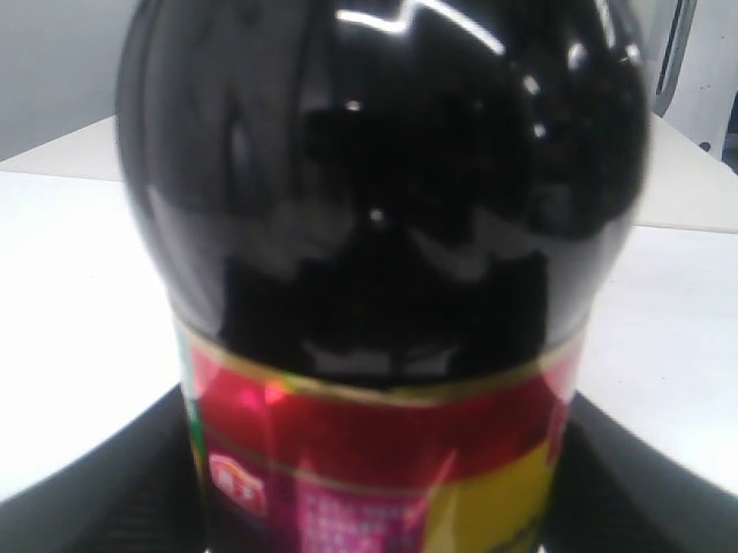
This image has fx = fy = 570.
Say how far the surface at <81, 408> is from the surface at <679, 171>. The vector from the surface at <81, 408> to the surface at <679, 171> has a length of 53.2 cm.
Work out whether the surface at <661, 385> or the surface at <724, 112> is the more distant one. Comparing the surface at <724, 112> and the surface at <661, 385>, the more distant object is the surface at <724, 112>.
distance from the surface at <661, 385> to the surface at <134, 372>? The 3D distance between the surface at <661, 385> and the surface at <134, 372> comes to 23.9 cm.
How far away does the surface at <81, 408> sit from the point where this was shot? The surface at <81, 408> is at a depth of 23.9 cm.
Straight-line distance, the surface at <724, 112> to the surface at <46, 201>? The distance of the surface at <724, 112> from the surface at <46, 201> is about 209.9 cm.
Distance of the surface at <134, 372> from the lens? The camera is separated from the surface at <134, 372> by 26.0 cm.
